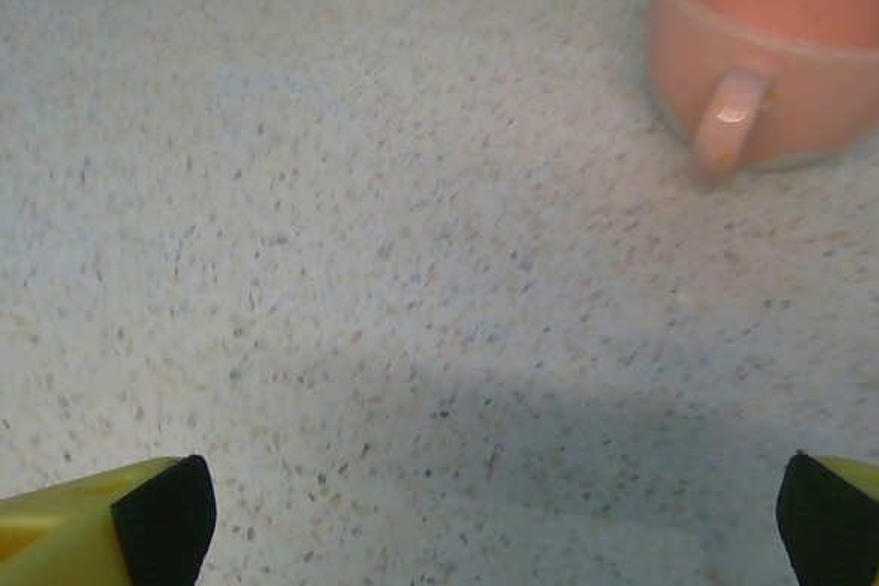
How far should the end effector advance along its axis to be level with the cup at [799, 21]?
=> 22.3cm
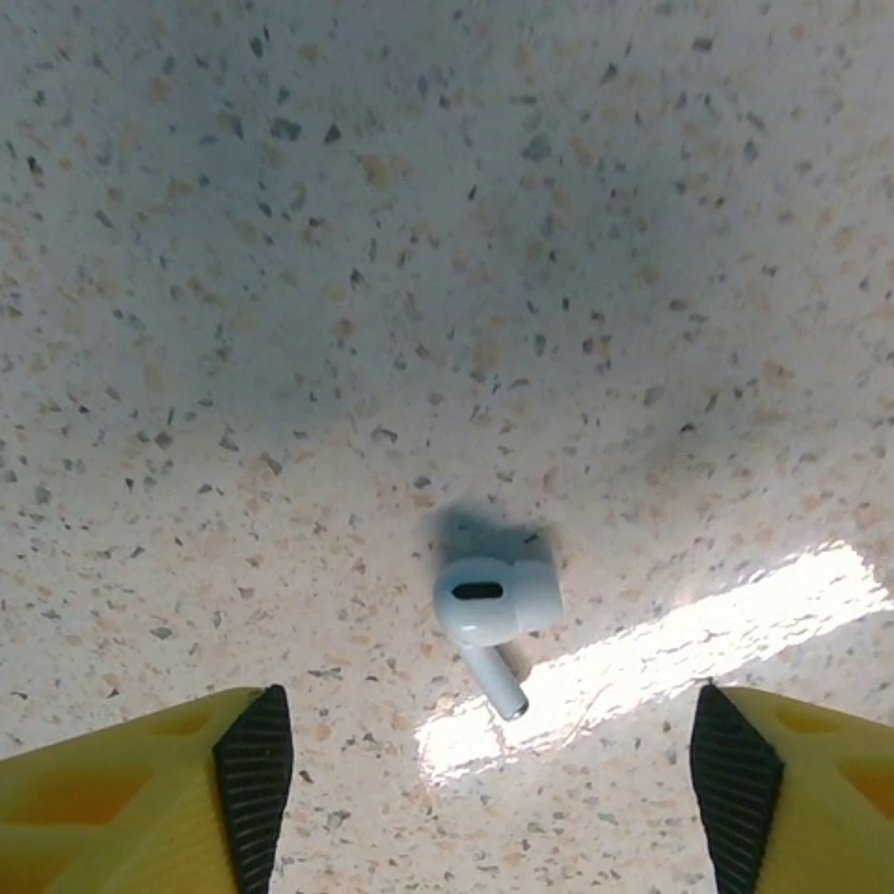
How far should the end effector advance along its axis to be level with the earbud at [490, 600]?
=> 3.6cm
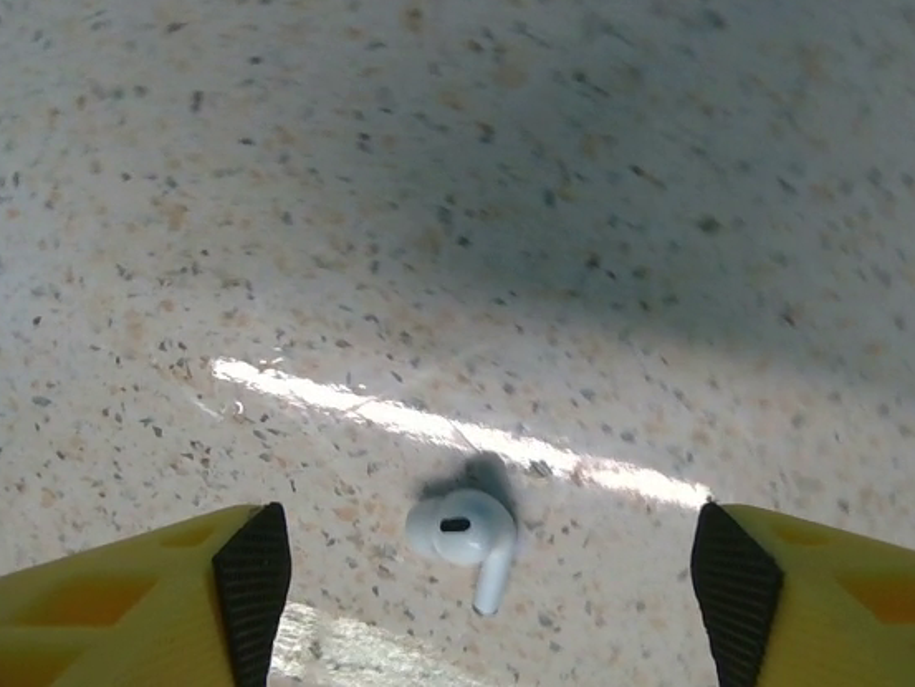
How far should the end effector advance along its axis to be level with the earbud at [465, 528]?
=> 2.8cm
